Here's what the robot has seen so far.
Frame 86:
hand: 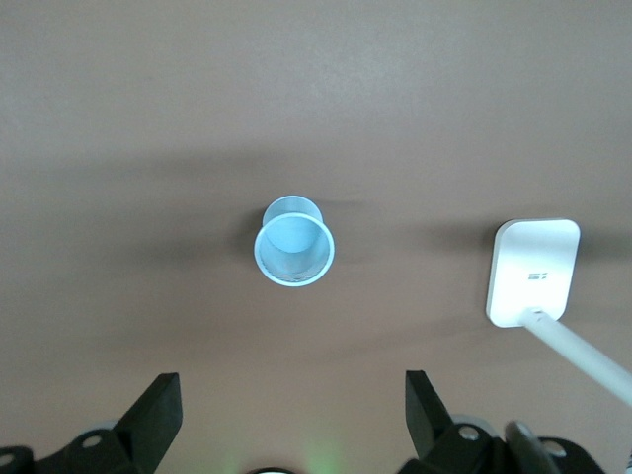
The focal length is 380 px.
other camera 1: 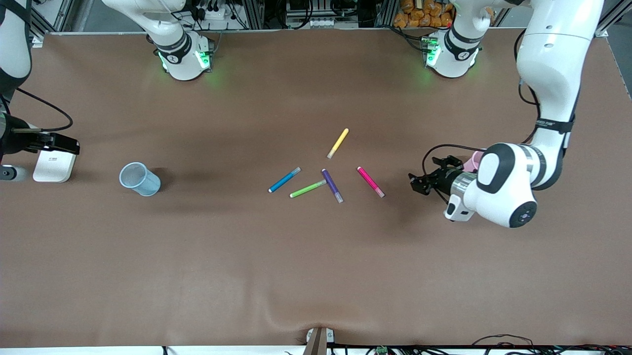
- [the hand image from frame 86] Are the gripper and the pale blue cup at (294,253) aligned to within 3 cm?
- Yep
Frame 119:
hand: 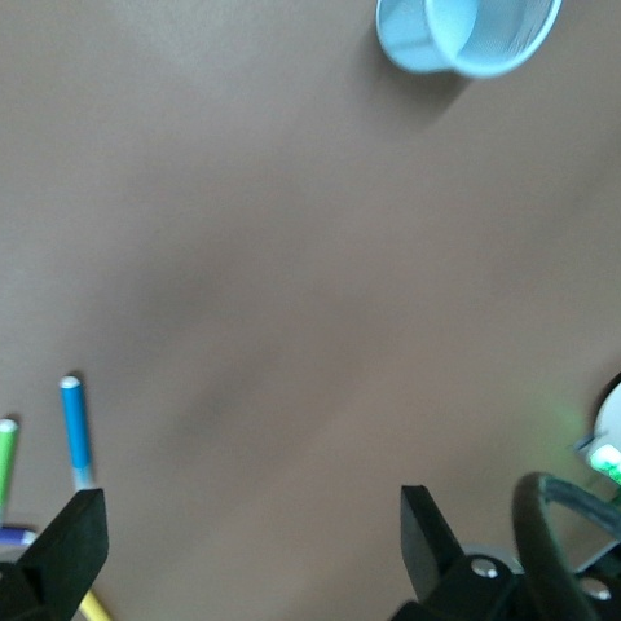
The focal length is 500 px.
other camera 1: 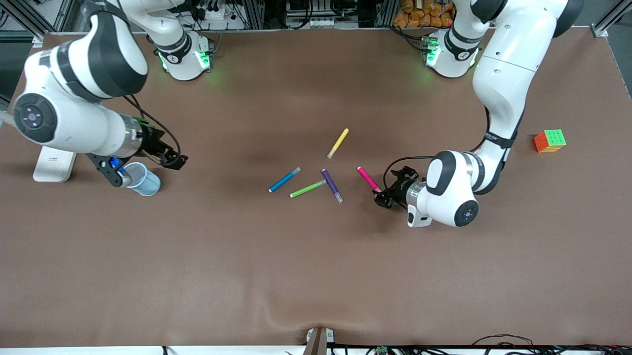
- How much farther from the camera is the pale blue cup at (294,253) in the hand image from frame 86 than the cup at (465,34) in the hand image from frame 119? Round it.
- 14 cm
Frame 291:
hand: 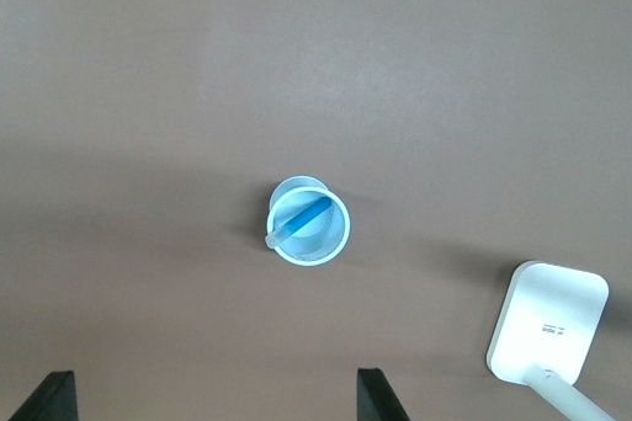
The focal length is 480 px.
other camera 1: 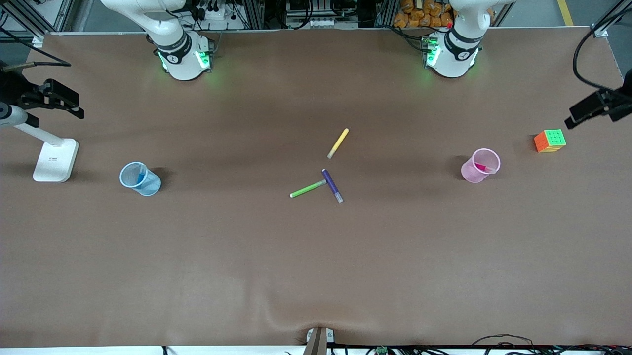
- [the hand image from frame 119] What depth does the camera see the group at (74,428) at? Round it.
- 47 cm
